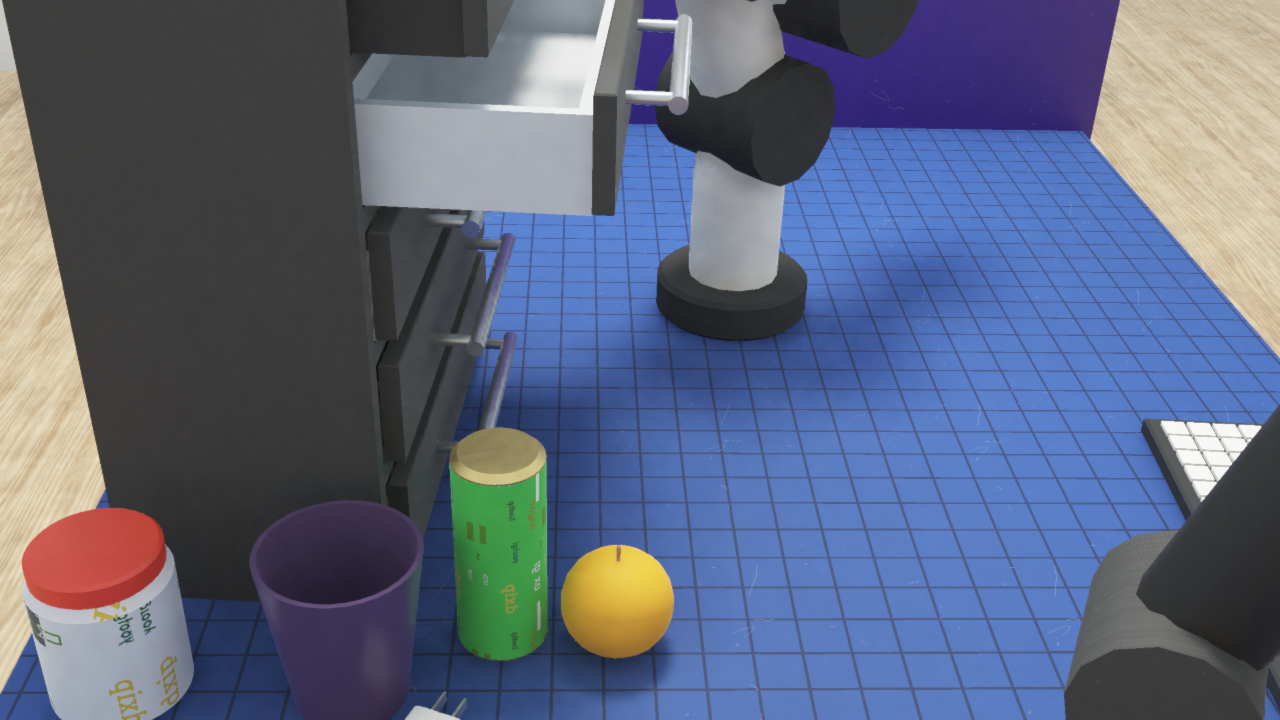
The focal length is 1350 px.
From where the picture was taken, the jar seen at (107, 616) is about 690 millimeters away.
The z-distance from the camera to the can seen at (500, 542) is 738 millimeters.
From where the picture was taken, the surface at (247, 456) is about 770 millimeters away.
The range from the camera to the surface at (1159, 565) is 527 millimeters.
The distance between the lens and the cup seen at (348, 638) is 690 millimeters.
